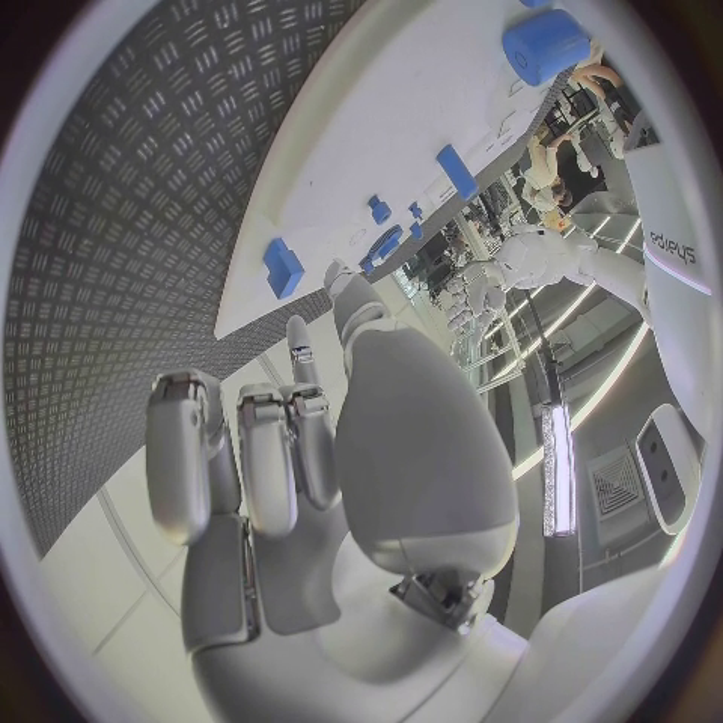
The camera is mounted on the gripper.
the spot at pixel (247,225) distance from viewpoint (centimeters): 8.8
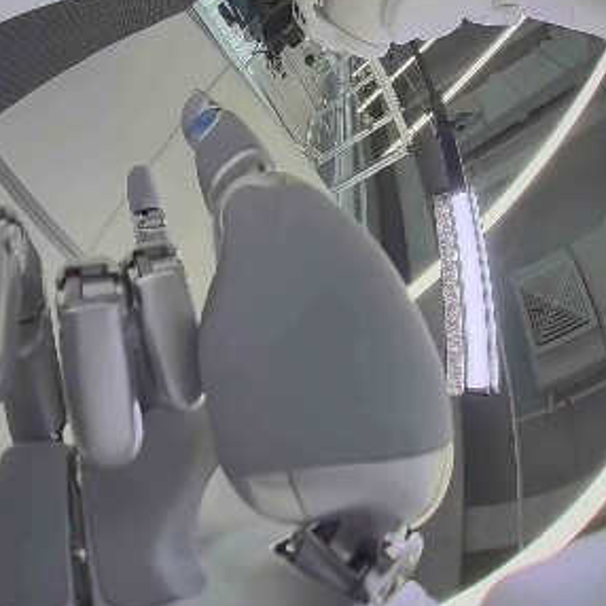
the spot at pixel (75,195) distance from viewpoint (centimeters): 79.0
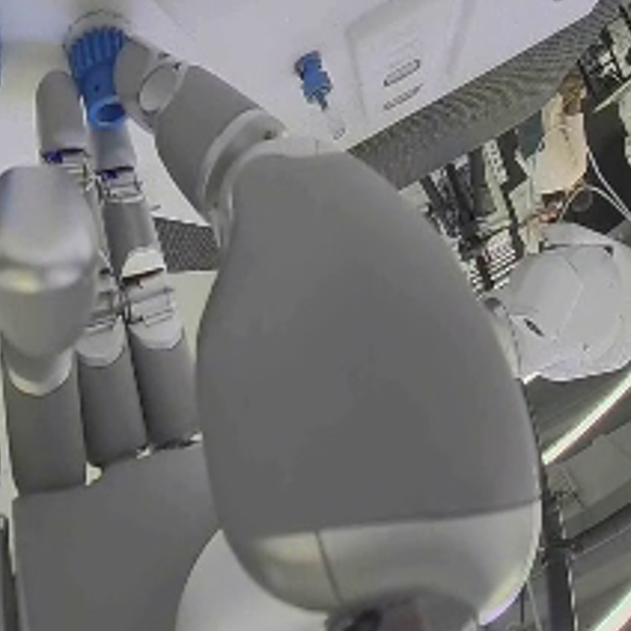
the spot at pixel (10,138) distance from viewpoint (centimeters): 11.6
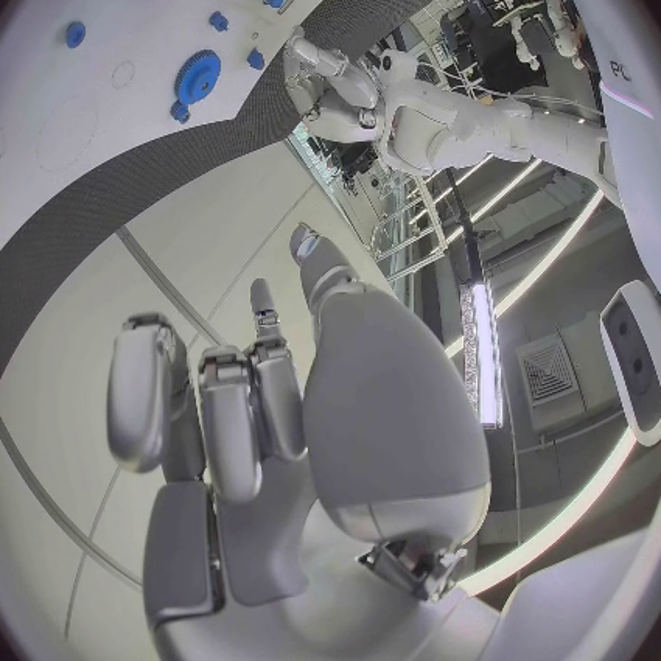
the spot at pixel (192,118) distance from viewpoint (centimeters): 20.3
